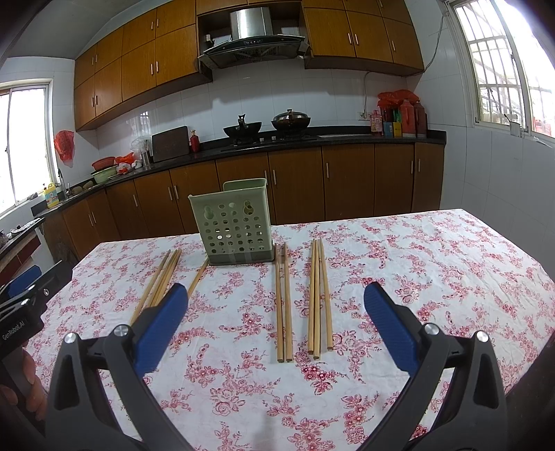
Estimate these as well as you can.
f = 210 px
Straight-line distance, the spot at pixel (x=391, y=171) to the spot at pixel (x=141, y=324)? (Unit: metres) 1.782m
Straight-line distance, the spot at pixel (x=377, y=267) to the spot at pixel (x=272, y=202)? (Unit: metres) 1.294m
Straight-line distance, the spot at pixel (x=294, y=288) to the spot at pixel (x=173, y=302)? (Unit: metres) 0.253m
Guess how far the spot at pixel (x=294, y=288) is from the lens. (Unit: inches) 12.8in
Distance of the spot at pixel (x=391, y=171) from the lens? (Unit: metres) 1.483m
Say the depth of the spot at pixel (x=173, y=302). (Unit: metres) 0.092m
